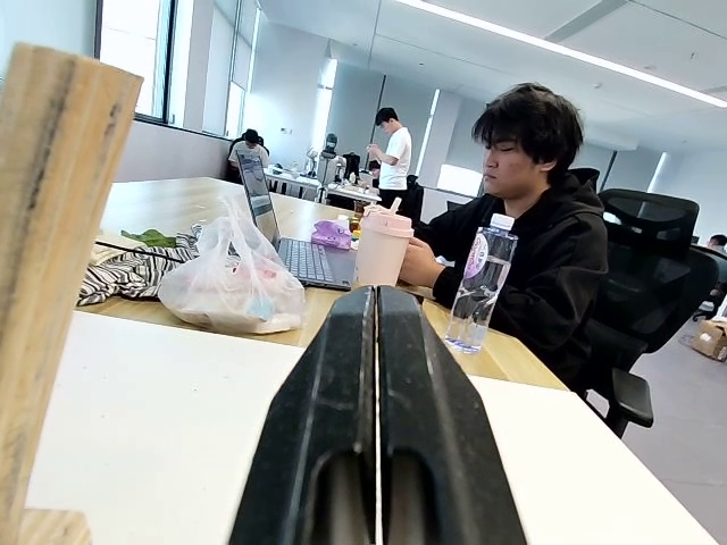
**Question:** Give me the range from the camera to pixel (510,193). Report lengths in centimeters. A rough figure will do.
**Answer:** 86

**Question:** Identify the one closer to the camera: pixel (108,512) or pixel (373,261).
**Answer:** pixel (108,512)

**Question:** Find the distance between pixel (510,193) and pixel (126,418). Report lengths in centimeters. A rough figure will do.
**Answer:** 87

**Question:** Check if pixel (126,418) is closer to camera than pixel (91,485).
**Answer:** No

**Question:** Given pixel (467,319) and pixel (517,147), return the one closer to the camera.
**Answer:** pixel (467,319)

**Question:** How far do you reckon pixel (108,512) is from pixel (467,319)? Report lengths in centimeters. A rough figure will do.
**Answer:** 47

